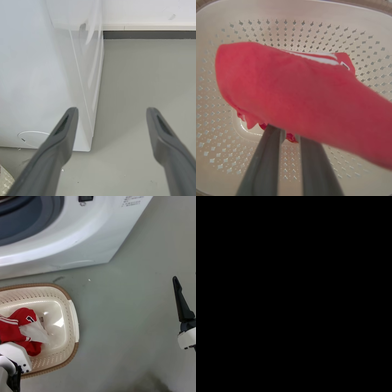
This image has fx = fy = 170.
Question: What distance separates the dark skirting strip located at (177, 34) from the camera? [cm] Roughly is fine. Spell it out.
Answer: seventy-nine centimetres

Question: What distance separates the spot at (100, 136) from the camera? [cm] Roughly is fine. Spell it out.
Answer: fifty-three centimetres

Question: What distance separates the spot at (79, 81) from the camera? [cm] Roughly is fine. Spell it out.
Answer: thirty-two centimetres

